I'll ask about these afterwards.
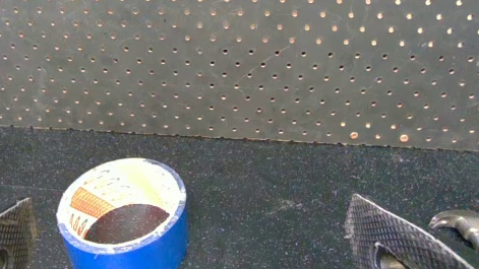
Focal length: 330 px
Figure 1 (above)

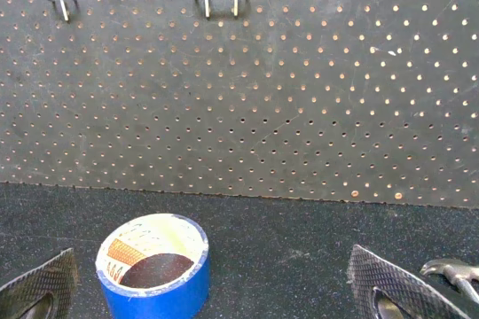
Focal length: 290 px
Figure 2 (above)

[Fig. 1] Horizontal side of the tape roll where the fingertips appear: right
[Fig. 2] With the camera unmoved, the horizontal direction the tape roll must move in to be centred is right.
